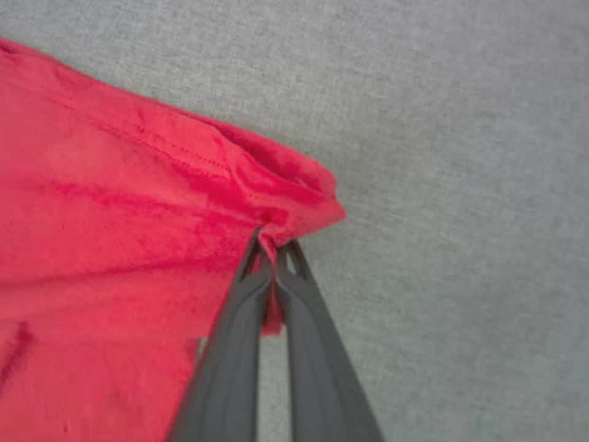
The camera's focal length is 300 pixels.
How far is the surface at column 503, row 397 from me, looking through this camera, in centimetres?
15.9cm.
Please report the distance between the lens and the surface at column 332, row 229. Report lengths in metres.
0.147m.
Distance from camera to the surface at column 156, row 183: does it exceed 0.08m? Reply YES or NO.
YES.
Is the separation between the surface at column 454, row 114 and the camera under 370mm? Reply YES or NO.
YES.
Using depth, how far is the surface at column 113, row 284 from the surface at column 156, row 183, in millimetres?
53mm.
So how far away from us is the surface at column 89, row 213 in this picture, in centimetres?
13.5cm.
